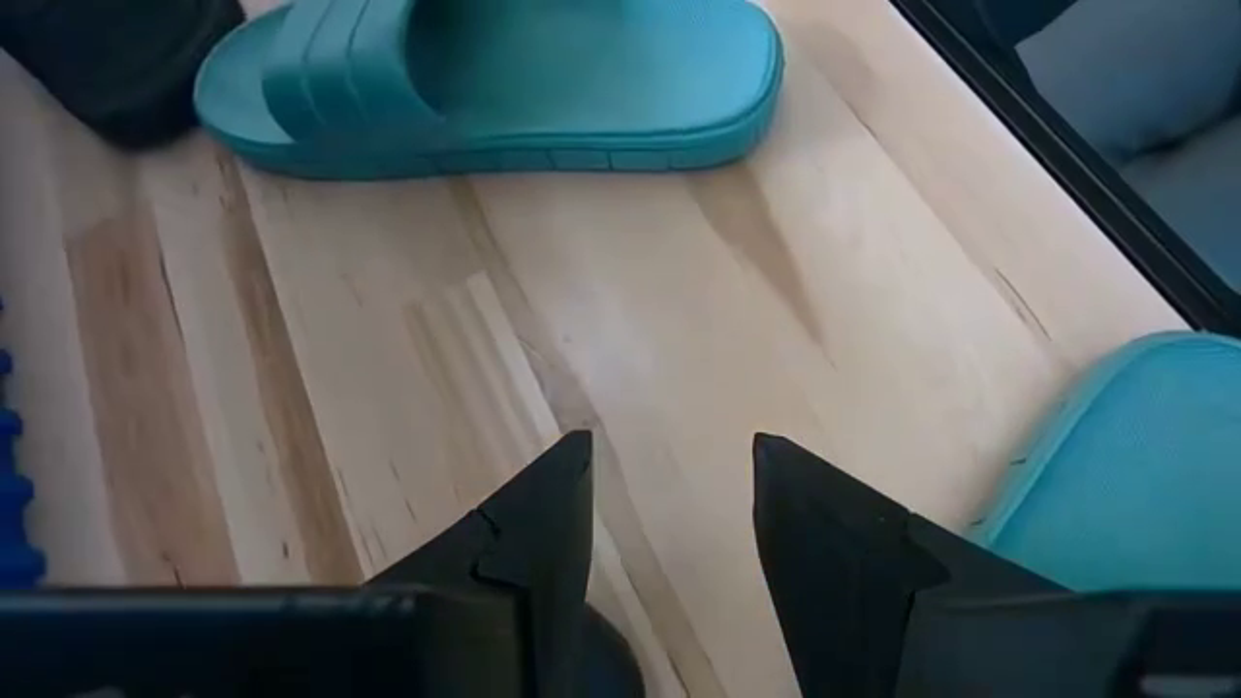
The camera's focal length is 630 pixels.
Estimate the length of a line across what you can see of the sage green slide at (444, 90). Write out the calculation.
Physical size ≈ 26.1 cm
Endpoints: (196, 90), (776, 90)
Size in pixels = 776 − 196 = 580 px
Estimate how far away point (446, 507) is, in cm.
23.9
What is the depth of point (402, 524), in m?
0.239
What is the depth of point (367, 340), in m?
0.265
